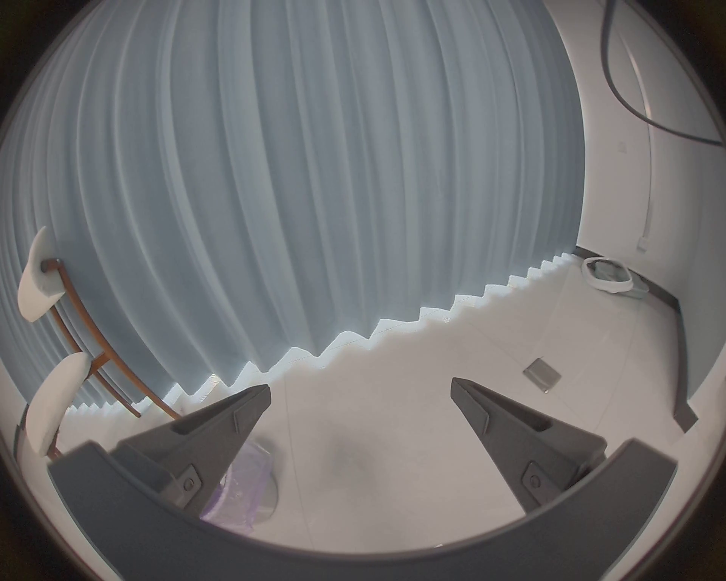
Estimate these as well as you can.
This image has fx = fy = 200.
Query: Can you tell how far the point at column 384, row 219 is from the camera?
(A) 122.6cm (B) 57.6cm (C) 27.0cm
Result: (B)
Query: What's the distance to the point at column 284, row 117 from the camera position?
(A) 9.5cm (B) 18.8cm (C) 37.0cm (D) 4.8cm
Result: (C)
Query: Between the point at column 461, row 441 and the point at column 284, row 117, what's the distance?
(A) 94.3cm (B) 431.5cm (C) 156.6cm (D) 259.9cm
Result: (A)
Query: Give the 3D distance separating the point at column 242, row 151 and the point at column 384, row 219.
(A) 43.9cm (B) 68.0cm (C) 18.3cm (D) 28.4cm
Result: (A)
